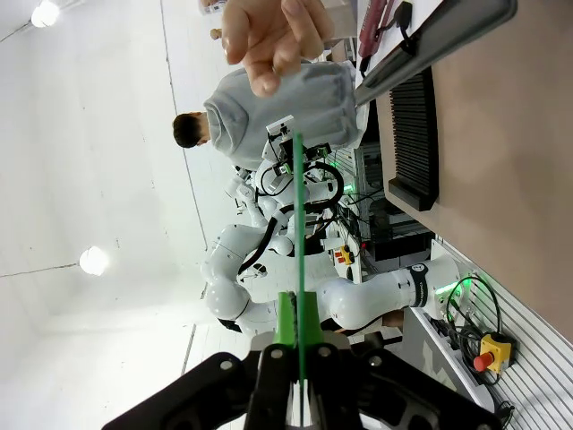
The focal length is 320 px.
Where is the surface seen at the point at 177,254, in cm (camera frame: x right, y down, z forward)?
(-192.5, 58.3, 542.6)

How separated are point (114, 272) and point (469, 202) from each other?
597.3cm

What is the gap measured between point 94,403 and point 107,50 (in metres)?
4.96

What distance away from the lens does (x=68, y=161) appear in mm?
4448

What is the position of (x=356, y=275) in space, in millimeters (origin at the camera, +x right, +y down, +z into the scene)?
(461, 358, 2092)

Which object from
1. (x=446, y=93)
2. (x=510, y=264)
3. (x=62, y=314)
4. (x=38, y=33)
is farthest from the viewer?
(x=62, y=314)

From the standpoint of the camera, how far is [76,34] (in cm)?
372.4

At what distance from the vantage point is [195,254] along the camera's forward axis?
18.002ft

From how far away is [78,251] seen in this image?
498.9cm

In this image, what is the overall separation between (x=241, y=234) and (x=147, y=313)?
14.086 ft

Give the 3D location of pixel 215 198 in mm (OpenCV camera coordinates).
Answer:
(-1181, -380, 5192)

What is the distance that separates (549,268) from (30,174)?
20.639ft

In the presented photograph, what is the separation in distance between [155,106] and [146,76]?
50.0 centimetres

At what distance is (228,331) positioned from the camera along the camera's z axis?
3971 millimetres

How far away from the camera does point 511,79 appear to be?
1.119ft

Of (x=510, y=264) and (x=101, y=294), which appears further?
(x=101, y=294)

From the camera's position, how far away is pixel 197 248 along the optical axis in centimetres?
546.1

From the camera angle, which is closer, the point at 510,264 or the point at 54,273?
the point at 510,264

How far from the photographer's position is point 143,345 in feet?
12.57

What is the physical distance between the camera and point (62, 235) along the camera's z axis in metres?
4.82

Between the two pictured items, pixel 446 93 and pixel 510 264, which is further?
pixel 446 93

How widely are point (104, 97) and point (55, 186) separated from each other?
5.783ft

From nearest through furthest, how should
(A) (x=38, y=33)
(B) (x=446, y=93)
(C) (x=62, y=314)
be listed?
(B) (x=446, y=93), (A) (x=38, y=33), (C) (x=62, y=314)
